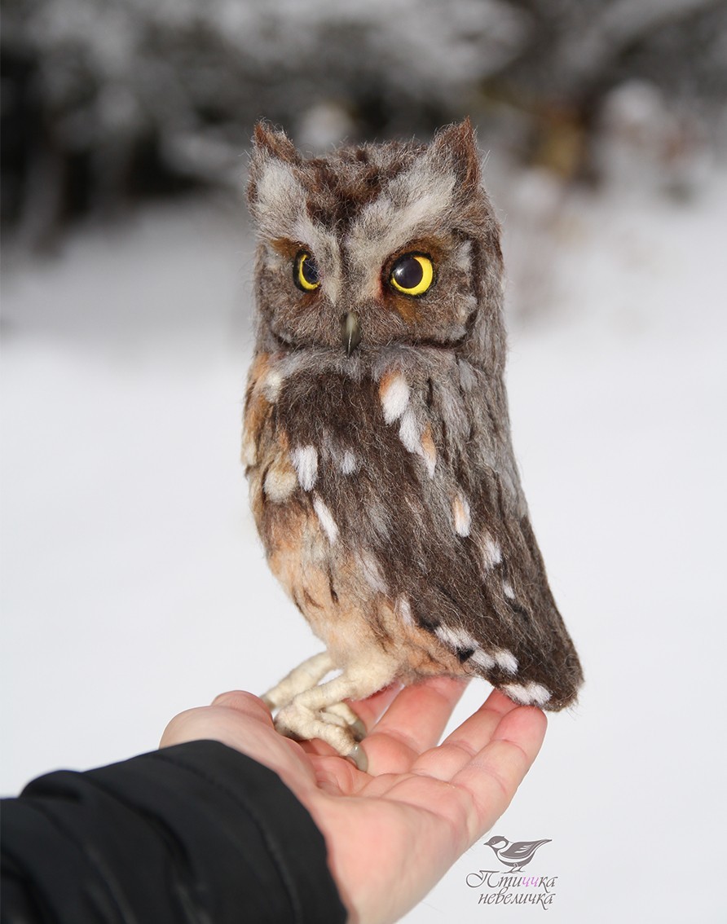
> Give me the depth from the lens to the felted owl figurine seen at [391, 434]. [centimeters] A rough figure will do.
That's 38 cm.
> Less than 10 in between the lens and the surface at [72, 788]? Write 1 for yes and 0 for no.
0
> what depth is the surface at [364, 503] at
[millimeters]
Looks like 379 mm.
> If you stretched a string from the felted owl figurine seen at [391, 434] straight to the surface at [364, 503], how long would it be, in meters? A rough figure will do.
Roughly 0.02 m.
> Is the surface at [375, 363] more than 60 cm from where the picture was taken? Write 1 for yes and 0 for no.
0
